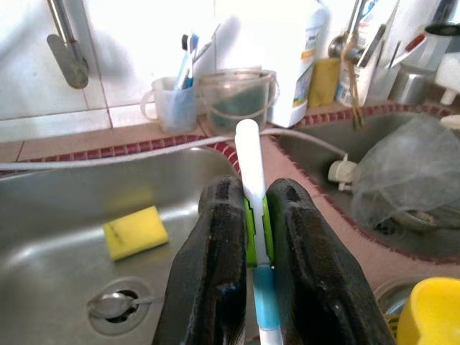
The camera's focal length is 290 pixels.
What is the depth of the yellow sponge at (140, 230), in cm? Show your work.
True span ≈ 9.0 cm
Endpoints: (107, 243), (161, 223)
Span in the image = √((161 − 107)² + (243 − 223)²) = 58 px
Distance = focal length × true span / span in the image = 290 × 9.0 / 58 = 45.0 cm
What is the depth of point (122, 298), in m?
0.42
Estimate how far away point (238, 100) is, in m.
0.43
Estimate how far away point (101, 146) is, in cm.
45.4
